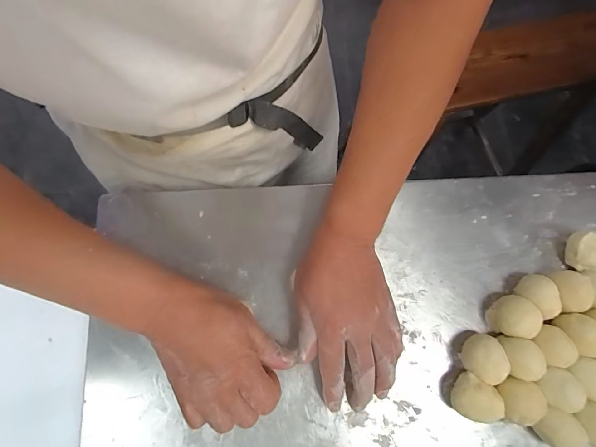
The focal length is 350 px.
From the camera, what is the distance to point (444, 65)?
0.28 metres

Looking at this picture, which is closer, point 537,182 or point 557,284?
point 557,284

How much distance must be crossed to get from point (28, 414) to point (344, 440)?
2.122ft

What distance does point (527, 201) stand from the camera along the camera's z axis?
0.41m

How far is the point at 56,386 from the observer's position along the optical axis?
0.70m

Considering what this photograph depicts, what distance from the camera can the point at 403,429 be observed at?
13.50 inches

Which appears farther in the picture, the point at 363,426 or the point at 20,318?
the point at 20,318

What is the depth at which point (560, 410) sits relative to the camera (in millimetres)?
327

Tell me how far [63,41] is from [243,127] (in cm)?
19.5

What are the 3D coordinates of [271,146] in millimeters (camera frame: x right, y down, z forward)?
(-33, -94, 430)

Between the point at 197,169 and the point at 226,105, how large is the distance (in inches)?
5.39

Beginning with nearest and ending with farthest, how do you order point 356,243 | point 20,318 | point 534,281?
point 356,243 → point 534,281 → point 20,318

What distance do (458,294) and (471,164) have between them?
1075 millimetres

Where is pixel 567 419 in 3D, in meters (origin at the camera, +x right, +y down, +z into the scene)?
(0.246, 0.178, 0.323)

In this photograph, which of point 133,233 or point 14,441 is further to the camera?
point 14,441

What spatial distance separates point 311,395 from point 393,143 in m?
0.25

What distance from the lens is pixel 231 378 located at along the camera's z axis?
0.953 feet

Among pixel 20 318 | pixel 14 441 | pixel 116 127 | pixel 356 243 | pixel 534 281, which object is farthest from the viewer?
pixel 20 318

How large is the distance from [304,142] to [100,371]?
0.35 m

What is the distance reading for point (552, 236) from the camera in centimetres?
39.8

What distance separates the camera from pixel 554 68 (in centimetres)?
77.4

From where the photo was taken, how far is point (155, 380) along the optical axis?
349 millimetres

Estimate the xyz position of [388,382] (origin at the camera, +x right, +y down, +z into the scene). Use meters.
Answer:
(0.085, 0.149, 0.332)
